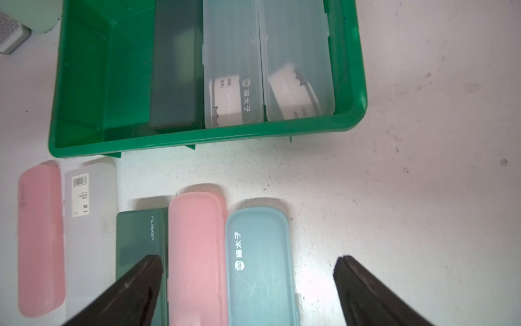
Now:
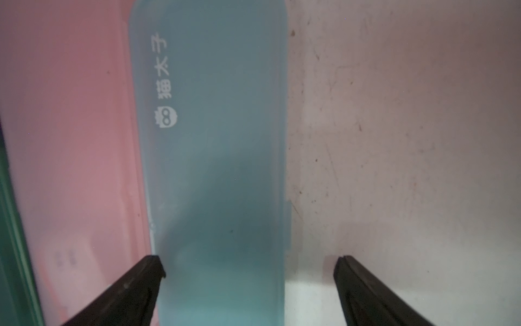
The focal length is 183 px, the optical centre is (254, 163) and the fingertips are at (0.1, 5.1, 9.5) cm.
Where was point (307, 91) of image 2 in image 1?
[301, 245]
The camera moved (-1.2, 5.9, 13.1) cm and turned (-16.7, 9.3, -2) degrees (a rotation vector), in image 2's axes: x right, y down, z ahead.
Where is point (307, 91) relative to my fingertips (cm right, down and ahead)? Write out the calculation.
Match in image 1: (301, 245)
Lens distortion: small, but non-square pixels can throw off triangulation
Depth ≈ 9.8 cm
Right of the camera ≈ 2.8 cm
Down from the camera ≈ -3.5 cm
Offset = (right, down, depth) - fingertips = (2.8, -3.5, 9.8) - (0.1, 5.1, 9.5) = (2.7, -8.6, 0.3) cm
Between the fingers? no
